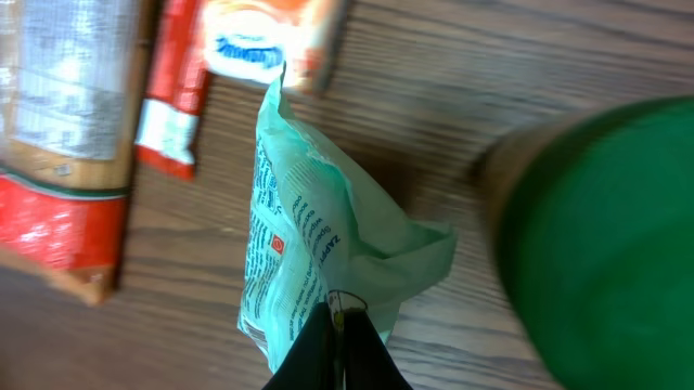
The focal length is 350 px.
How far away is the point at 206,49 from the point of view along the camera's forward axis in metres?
0.138

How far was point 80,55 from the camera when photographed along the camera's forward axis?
150mm

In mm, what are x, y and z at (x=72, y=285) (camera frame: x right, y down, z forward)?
(-143, 48, 183)

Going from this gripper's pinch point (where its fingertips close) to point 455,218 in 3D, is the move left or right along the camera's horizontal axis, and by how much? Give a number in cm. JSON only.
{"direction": "right", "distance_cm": 4.8}

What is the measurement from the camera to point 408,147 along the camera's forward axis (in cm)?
15.0

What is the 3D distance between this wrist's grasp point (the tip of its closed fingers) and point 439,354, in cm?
8.8

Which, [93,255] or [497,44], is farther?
[93,255]

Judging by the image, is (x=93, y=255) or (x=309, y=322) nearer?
(x=309, y=322)

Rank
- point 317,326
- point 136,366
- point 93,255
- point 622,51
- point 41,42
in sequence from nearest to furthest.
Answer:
point 317,326 → point 622,51 → point 41,42 → point 93,255 → point 136,366

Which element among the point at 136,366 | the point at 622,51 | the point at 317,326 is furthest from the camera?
the point at 136,366

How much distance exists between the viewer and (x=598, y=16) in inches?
4.96

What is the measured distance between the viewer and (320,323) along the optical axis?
0.079m

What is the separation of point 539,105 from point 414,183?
5.7 centimetres

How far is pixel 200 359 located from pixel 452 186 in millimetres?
166

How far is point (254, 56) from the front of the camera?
134 millimetres

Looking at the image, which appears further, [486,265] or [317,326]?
[486,265]

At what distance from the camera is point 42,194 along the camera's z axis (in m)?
0.165

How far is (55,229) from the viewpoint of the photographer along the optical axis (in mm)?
170

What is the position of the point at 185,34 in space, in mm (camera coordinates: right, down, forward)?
(-71, -72, 157)

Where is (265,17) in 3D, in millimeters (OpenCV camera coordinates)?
(-29, -65, 129)

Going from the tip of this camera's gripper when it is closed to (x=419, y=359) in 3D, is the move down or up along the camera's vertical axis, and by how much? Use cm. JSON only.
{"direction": "down", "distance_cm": 4.2}

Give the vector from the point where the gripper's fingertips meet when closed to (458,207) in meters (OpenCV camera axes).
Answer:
(0.048, -0.029, 0.054)

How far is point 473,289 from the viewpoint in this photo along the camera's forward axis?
0.152 m

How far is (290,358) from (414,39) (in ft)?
0.419

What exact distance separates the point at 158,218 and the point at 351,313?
14.7cm

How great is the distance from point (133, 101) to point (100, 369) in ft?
0.560

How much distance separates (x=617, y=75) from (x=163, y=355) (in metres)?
0.259
